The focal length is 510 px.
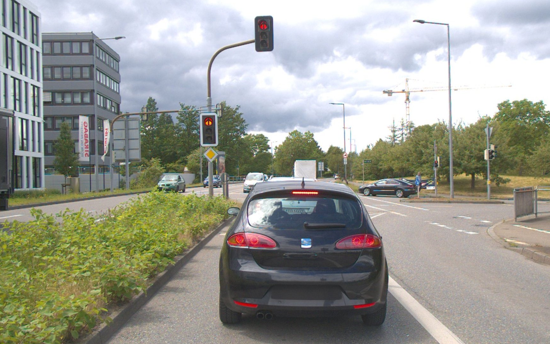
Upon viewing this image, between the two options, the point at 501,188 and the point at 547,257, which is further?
the point at 501,188

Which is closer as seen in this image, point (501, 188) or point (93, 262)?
point (93, 262)

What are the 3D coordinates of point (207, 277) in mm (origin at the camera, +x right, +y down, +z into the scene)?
(-1014, 1507, 7718)

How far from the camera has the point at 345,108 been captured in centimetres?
6647

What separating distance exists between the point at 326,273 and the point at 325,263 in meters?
0.09

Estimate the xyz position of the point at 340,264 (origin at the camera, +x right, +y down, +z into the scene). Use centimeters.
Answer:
(61, 81, 472)

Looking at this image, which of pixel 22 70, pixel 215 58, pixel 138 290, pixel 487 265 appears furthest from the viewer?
pixel 22 70

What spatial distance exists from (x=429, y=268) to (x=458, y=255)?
5.81 ft

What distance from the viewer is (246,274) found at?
475 cm

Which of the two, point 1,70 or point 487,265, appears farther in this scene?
point 1,70

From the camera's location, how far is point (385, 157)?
258 feet

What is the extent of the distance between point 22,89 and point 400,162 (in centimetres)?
4630

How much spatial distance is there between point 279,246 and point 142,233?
148 inches

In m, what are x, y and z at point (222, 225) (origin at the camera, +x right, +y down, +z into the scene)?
(-1.49, 1.46, 14.58)

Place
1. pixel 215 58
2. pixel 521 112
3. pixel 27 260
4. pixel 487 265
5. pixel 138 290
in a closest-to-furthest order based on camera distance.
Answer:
pixel 138 290, pixel 27 260, pixel 487 265, pixel 215 58, pixel 521 112

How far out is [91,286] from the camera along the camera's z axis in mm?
5610

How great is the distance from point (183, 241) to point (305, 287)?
5.01 metres

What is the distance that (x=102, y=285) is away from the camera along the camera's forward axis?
5474mm

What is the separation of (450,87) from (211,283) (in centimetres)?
2700

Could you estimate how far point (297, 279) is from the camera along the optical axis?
469 cm

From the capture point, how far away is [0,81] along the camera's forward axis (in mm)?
46327

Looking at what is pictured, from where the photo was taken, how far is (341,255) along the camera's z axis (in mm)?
4752

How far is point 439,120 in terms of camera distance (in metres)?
55.5
